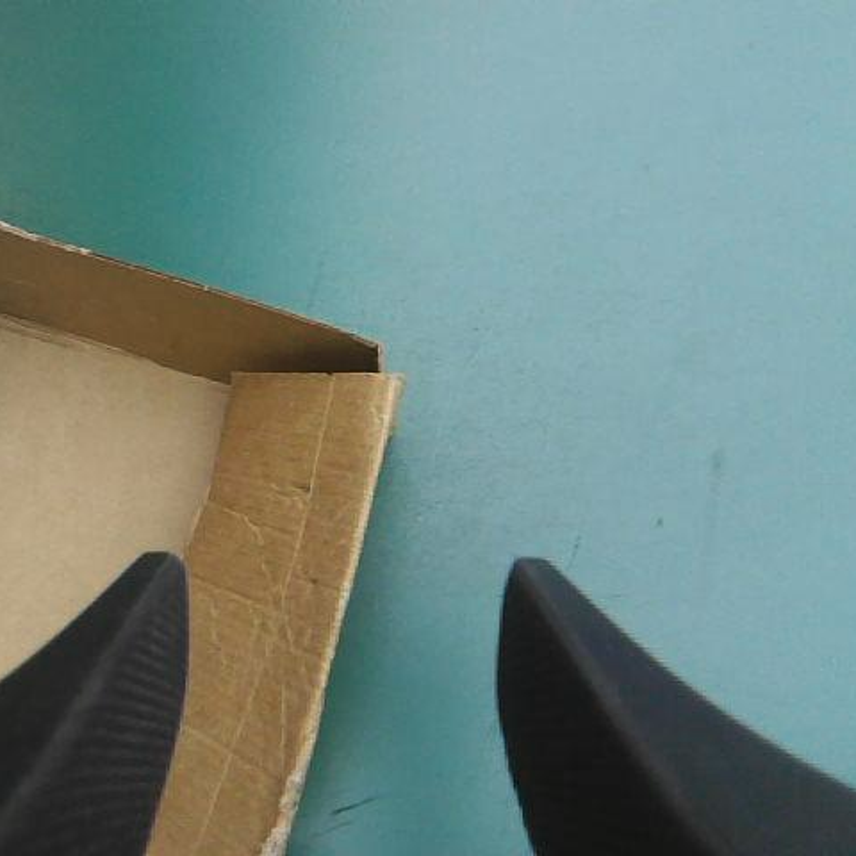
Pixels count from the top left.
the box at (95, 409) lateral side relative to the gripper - left
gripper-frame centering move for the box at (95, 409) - left: 11.0 cm / down: 7.7 cm
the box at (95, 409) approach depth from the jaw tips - 26.5 cm
